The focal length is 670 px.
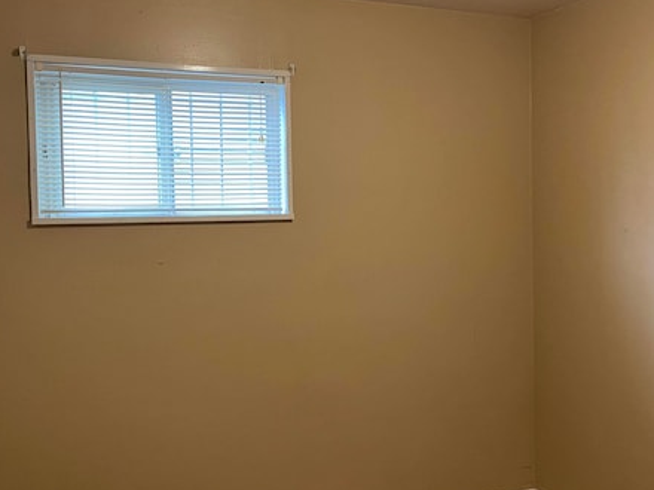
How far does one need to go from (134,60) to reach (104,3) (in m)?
0.24

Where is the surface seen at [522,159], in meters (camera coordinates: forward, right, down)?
(3.36, 0.97, -0.42)

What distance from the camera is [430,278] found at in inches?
125

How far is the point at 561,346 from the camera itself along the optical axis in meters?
3.23

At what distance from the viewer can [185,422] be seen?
2766 mm

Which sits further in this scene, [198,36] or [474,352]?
[474,352]

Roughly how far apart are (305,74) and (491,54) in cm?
98

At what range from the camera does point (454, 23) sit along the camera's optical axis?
320 centimetres

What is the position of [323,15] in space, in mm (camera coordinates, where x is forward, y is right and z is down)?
(2946, -17, -1005)

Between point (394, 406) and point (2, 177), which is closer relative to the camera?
point (2, 177)

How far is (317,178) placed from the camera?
2950 millimetres

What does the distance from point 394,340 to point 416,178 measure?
2.49 feet

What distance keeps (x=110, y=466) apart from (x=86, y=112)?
4.61ft

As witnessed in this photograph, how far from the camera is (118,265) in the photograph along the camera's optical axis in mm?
2646

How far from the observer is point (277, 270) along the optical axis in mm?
2893

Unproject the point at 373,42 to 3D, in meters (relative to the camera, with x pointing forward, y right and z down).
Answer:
(3.04, 0.21, -0.91)

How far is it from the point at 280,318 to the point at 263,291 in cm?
14

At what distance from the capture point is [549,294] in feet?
10.8

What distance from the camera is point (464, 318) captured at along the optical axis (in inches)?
128

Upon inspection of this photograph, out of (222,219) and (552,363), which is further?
(552,363)

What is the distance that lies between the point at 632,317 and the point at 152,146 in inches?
83.4
